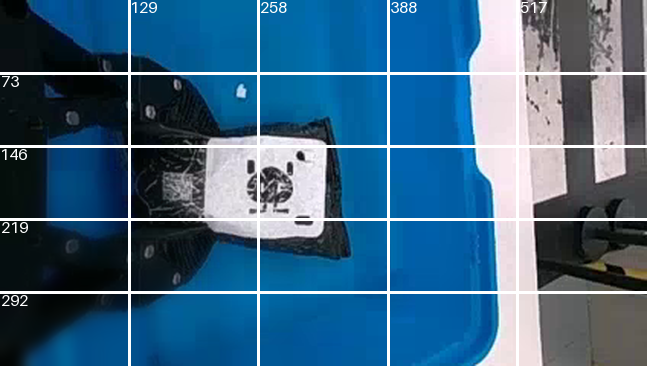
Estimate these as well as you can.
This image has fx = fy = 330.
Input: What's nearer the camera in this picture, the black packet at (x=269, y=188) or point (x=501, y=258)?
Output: The black packet at (x=269, y=188).
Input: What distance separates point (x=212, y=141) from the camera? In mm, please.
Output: Approximately 186mm.
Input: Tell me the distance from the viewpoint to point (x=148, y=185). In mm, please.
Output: Approximately 178mm.
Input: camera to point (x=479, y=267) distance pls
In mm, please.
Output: Approximately 219mm.
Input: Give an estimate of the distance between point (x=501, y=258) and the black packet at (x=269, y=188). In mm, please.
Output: Approximately 274mm.
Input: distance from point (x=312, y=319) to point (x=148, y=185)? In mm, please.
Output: Approximately 148mm.
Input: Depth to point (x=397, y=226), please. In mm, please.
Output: Approximately 260mm.
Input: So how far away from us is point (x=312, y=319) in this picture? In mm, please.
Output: Approximately 245mm.
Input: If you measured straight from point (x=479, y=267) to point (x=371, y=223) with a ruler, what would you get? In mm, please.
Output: Approximately 84mm.
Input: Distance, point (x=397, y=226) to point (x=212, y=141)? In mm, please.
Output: Approximately 153mm.
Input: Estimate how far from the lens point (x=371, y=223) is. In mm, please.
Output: Approximately 265mm.
